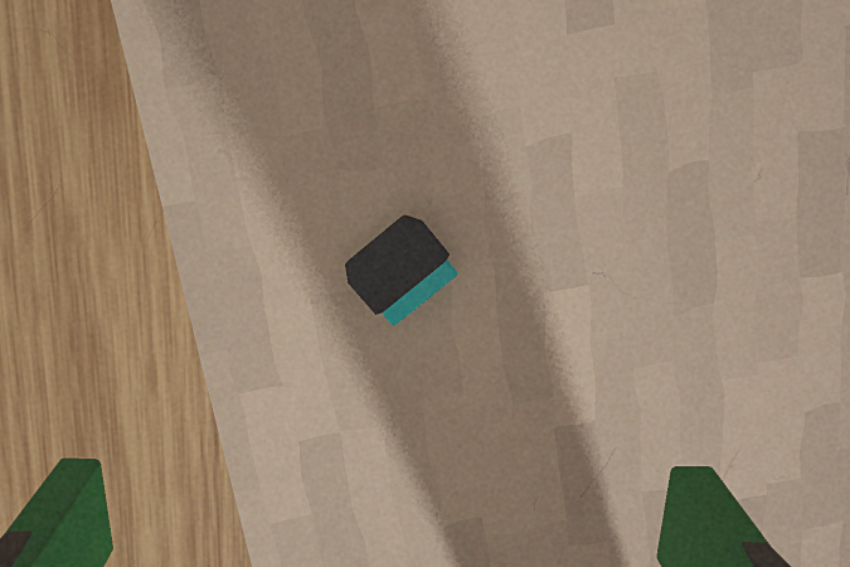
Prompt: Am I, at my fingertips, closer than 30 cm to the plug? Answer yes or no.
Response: Yes

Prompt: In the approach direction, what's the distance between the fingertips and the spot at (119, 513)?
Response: Approx. 14.3 cm

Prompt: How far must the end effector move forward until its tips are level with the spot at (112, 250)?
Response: Approx. 15.2 cm

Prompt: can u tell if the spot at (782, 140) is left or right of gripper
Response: Right

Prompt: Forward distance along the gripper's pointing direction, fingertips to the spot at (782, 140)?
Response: Approx. 18.3 cm

